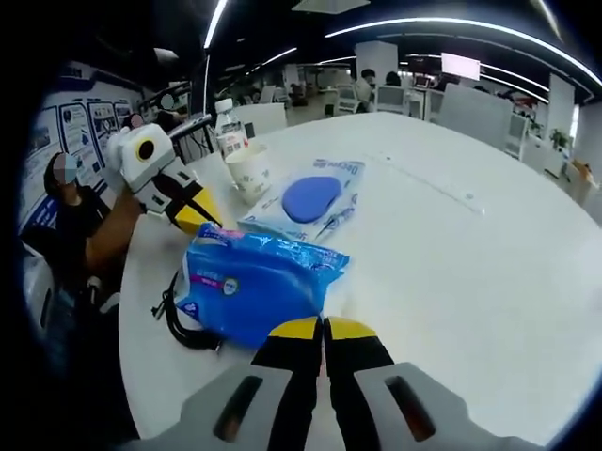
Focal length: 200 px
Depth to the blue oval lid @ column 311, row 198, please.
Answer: 28.9 centimetres
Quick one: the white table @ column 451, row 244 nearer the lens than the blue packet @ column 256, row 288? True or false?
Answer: False
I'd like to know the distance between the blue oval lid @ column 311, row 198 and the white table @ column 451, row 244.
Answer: 20.6 centimetres
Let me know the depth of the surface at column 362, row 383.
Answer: 4.9 centimetres
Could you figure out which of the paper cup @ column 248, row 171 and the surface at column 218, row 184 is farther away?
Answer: The surface at column 218, row 184
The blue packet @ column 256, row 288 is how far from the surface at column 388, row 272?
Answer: 13.8 centimetres
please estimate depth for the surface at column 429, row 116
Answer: 192.6 centimetres
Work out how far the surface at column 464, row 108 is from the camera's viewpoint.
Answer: 76.6 centimetres
